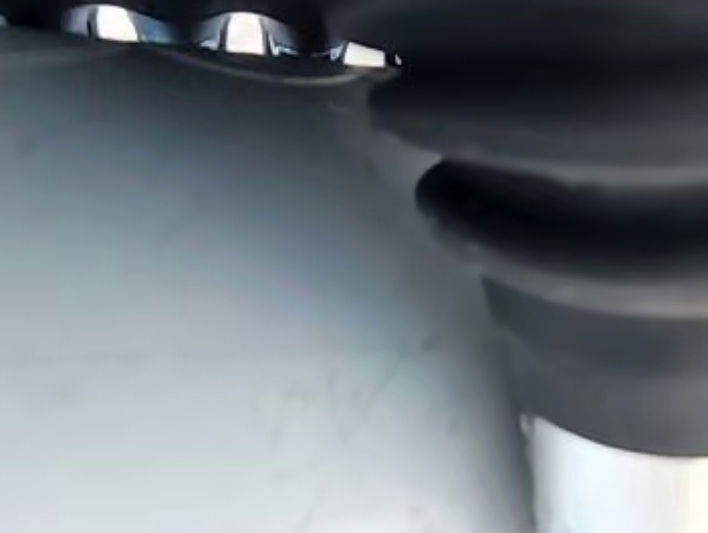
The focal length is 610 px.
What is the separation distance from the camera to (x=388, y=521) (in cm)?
7.8

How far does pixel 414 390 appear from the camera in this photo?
80mm

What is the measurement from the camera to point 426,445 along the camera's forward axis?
8.0cm

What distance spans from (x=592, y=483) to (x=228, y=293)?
0.048 m

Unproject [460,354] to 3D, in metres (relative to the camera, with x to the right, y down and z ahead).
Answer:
(0.014, 0.011, 0.082)

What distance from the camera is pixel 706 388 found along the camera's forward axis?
0.064 meters

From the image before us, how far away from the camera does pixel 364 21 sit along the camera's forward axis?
0.206ft

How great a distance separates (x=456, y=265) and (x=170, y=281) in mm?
36

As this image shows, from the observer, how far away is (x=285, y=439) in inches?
2.90

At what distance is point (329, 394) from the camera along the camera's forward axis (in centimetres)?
7.6

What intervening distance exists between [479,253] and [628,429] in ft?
0.081

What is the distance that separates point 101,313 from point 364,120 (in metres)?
0.042

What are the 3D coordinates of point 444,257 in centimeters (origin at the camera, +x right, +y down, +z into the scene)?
(1.2, -0.1, 8.1)

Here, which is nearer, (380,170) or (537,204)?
(537,204)

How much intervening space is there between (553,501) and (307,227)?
0.150ft

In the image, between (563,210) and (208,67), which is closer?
(563,210)

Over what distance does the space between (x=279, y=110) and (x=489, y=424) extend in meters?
0.051

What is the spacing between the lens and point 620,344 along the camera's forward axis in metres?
0.063

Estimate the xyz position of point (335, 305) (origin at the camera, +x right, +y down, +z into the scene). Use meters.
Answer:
(-0.002, 0.005, 0.078)

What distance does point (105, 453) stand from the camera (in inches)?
2.68
